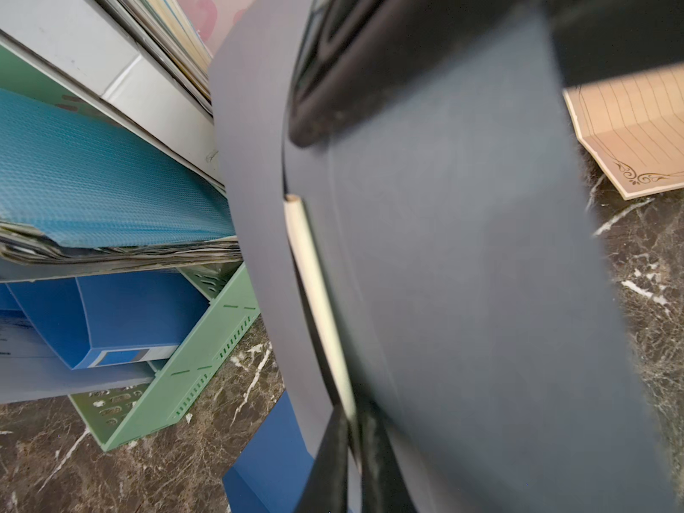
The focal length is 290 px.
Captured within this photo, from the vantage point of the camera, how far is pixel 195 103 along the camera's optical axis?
24.4 centimetres

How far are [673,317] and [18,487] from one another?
2.606 feet

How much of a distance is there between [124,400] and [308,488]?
37.0 centimetres

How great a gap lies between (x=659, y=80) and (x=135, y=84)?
0.516 m

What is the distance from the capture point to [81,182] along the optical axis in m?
0.190

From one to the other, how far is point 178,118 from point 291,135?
8.47 inches

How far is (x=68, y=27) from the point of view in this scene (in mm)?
167

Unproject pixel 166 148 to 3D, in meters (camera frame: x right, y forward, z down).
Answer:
(-0.147, 0.249, -0.085)

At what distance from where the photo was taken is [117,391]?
334 mm

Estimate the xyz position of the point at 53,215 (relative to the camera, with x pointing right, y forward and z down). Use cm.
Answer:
(-15.1, 15.8, -2.0)

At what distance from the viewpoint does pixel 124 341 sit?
23.4 cm

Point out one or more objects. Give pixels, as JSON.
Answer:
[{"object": "letter paper", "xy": [319, 289]}]

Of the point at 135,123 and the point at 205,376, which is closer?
the point at 135,123

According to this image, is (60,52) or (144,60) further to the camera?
(144,60)

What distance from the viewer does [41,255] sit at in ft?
0.550

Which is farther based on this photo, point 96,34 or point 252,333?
point 252,333

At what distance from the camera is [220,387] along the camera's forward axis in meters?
0.358

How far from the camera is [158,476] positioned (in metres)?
0.355
